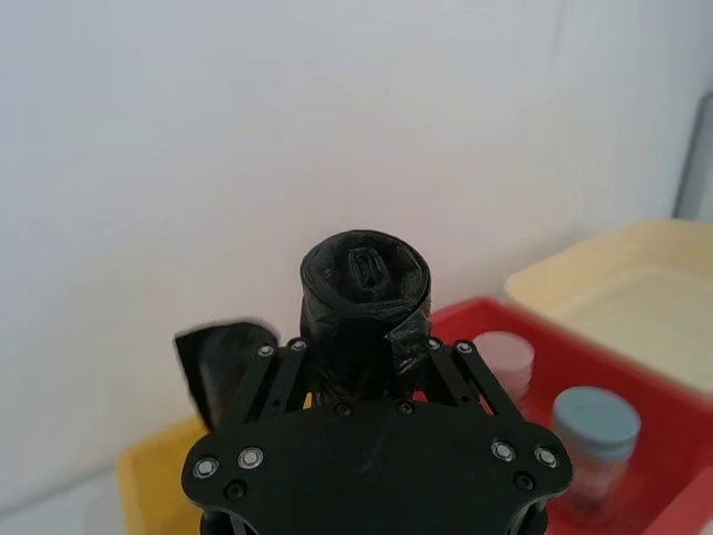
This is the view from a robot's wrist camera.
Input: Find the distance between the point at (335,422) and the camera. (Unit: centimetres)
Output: 12 cm
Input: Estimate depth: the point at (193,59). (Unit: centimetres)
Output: 27 cm
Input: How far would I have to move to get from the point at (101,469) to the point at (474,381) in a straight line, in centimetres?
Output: 31 cm
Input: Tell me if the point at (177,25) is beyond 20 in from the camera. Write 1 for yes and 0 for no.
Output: 0
